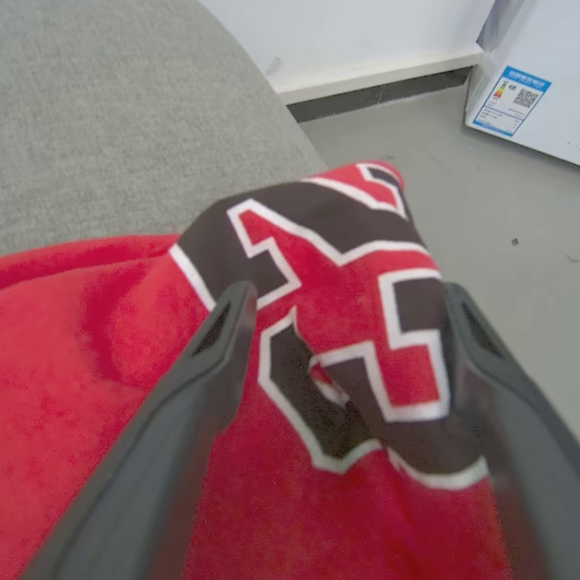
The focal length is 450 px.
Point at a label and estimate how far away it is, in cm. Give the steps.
Location: (521, 88)
Endpoints: (495, 131), (529, 74)
Size in the image = √((529 - 495)² + (131 - 74)²) = 66 px
True size ≈ 10.2 cm
Distance = focal length · true size / size in the image = 450 · 10.2 / 66 = 69.5 cm
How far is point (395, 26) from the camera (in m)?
0.634
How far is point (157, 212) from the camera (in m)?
0.159
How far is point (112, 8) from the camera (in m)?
0.225
